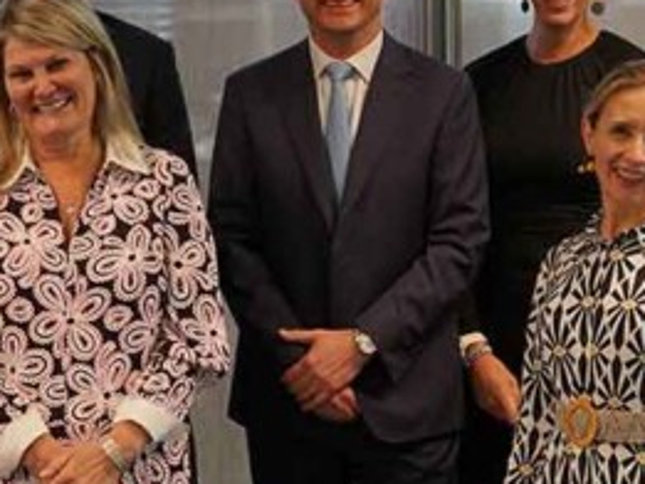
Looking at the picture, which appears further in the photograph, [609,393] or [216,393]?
[216,393]

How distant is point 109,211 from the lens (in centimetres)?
271

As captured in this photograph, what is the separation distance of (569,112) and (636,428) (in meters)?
0.77

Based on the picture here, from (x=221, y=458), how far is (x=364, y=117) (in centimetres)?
139

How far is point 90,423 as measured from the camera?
2670 mm

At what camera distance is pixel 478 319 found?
3294mm

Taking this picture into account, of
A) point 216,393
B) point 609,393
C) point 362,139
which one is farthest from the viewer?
point 216,393

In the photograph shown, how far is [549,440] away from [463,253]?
0.49 metres

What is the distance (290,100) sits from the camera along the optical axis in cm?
324

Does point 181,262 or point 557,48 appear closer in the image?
point 181,262

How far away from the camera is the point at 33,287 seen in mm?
2665

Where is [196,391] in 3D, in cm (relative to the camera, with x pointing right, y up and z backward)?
(-19, -23, -277)

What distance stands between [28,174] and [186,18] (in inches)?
60.9

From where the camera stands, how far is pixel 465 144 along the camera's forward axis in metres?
3.16

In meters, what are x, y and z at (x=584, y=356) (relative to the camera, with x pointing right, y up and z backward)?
(0.40, -0.17, -2.68)

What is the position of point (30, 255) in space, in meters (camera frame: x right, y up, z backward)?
(-0.43, -0.02, -2.67)

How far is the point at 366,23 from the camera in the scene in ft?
10.6

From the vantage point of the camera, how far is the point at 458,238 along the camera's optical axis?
3.12m

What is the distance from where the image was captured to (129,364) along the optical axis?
2.70m

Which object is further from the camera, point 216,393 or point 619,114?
point 216,393

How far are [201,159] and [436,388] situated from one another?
1325 millimetres

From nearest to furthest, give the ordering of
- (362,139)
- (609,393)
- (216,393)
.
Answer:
(609,393) < (362,139) < (216,393)

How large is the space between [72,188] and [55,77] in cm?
17
